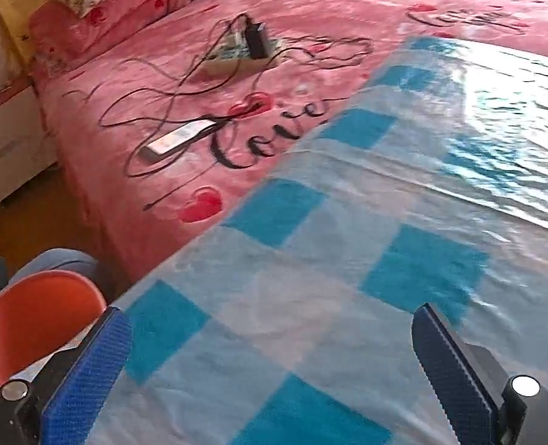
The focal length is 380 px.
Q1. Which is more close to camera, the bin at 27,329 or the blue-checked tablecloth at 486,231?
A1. blue-checked tablecloth

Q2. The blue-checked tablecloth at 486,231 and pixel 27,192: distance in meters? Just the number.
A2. 1.937

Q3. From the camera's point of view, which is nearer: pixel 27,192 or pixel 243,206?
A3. pixel 243,206

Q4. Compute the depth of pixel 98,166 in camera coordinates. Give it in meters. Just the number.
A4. 0.621

